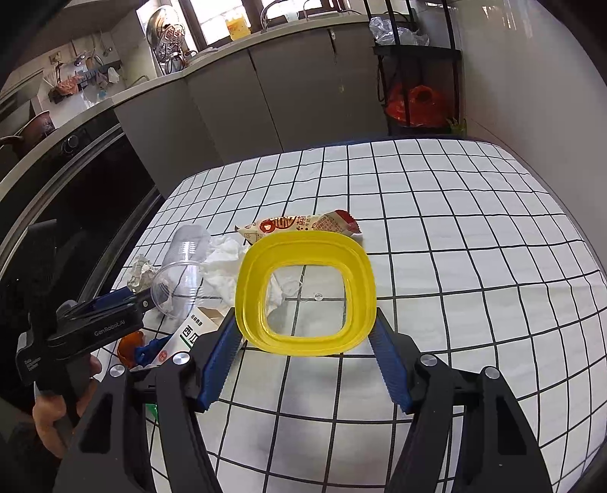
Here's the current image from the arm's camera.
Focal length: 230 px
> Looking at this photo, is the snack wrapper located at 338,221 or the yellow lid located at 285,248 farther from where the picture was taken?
The snack wrapper.
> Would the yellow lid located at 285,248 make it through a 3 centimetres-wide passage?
No.
